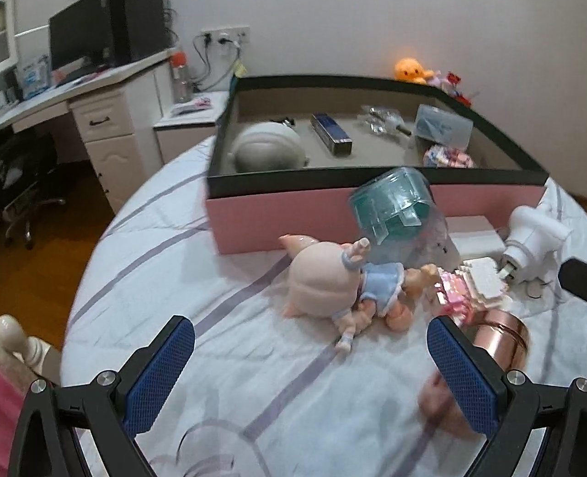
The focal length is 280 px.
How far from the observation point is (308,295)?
0.446 ft

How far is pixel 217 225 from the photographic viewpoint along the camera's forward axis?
6.59 inches

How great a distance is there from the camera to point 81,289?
6.36 inches

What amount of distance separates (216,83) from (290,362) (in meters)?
1.451

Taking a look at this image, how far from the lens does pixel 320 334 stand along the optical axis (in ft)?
0.469

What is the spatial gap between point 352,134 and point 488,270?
0.727ft

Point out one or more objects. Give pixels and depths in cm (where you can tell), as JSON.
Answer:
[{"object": "pink block toy", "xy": [475, 288], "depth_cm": 13.7}, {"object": "office chair", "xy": [18, 174]}, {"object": "monitor", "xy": [82, 41]}, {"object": "rose-gold cylinder", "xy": [500, 343], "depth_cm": 9.4}, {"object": "white hair dryer", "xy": [532, 240], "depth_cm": 14.6}, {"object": "pink-haired doll", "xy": [338, 288], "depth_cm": 13.3}]

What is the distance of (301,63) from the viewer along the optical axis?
1166mm

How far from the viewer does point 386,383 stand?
0.122 m

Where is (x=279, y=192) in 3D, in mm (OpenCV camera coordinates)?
(-8, -26, 156)

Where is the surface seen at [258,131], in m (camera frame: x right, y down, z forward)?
(-0.022, -0.065, 0.161)

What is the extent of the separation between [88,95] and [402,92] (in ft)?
3.601

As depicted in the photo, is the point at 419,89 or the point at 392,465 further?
the point at 419,89

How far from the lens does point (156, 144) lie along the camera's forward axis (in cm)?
109.5

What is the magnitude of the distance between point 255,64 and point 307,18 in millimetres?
345

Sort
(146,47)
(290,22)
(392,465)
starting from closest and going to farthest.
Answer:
(392,465) < (146,47) < (290,22)

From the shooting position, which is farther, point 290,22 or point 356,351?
point 290,22

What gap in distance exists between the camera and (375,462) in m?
0.093
